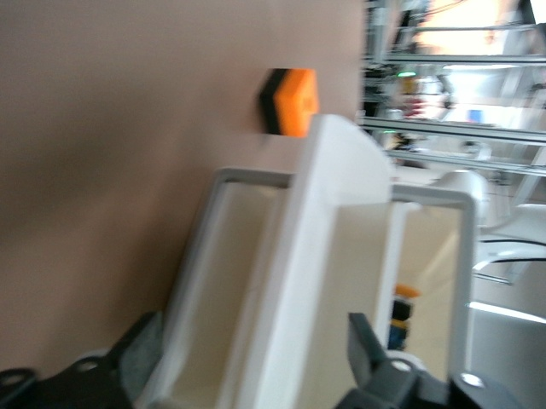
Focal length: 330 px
Operator: which one is more distant the spot at pixel (23, 267) or the spot at pixel (425, 238)
Robot: The spot at pixel (425, 238)
Operator: If you measured from the camera, would the spot at pixel (314, 135) or the spot at pixel (411, 123) be closer?
Robot: The spot at pixel (314, 135)
Operator: The spot at pixel (72, 199) is how far from the camera?
Robot: Around 237 millimetres
Operator: Judging from the image, how far is the spot at pixel (314, 135) from the spot at pixel (425, 238)?
Robot: Around 242 millimetres
